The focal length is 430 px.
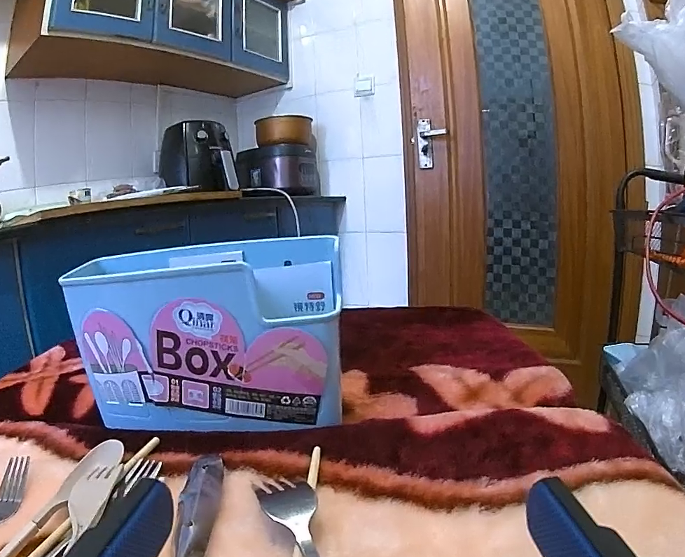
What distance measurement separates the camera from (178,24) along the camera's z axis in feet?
3.811

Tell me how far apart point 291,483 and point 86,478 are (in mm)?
117

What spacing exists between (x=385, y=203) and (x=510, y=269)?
0.530 meters

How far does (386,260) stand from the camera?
1.663 meters

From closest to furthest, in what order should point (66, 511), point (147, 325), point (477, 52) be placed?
point (66, 511)
point (147, 325)
point (477, 52)

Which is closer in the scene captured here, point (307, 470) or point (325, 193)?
point (307, 470)

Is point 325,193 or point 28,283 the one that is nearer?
point 28,283

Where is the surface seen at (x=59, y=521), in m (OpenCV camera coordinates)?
(-0.151, 0.118, 0.161)

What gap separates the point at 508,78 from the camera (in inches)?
50.80

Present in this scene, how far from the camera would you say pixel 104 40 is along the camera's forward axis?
0.953m

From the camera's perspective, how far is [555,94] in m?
1.237

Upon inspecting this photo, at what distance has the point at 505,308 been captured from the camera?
4.671 feet

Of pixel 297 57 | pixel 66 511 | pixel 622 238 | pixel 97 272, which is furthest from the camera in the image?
pixel 297 57

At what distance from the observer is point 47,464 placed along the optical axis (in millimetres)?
213

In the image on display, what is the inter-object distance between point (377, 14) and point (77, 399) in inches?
67.09

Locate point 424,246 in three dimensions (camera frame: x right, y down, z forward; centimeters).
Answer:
(28.3, -11.7, 148.7)

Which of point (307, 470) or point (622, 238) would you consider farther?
point (622, 238)

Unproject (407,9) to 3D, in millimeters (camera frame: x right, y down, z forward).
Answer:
(230, -1012, 1354)

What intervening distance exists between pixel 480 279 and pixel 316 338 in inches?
50.28

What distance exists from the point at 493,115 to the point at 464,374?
1255 mm

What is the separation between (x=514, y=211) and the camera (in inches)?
53.64

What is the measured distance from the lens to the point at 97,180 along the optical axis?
1.271 meters

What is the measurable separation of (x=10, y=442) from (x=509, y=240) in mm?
1432
